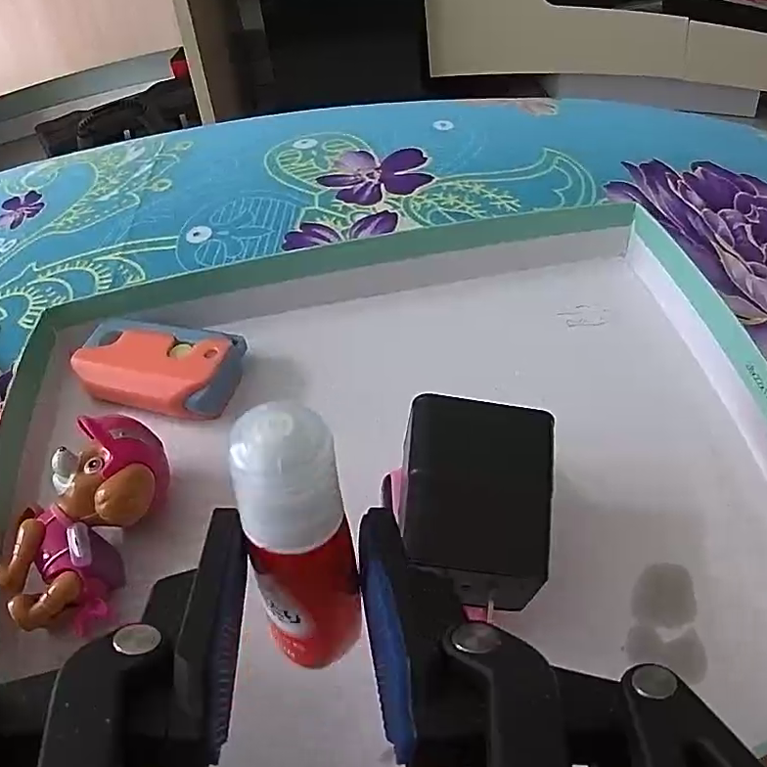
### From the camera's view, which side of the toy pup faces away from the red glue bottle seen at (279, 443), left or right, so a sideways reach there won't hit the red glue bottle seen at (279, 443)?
Left

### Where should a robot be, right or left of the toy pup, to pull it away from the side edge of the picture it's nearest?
Right

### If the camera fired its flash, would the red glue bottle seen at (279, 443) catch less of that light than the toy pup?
No

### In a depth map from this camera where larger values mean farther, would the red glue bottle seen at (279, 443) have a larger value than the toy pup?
No

